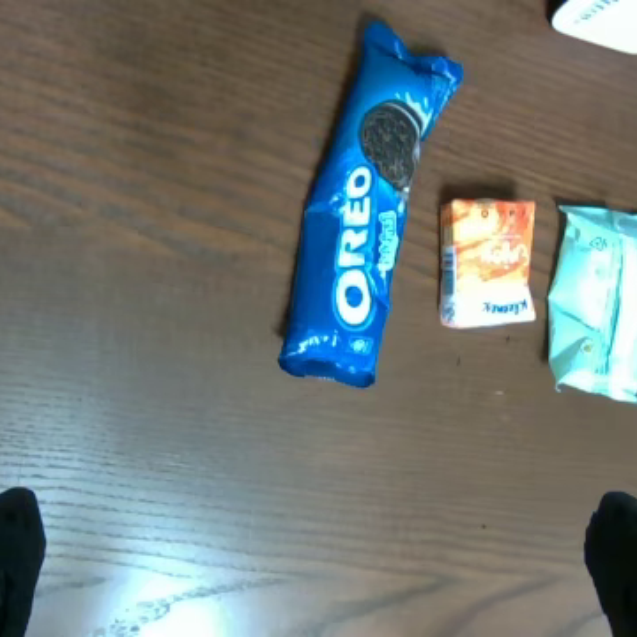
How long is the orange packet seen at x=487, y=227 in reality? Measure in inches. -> 2.8 inches
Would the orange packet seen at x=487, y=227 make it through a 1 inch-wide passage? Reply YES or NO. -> NO
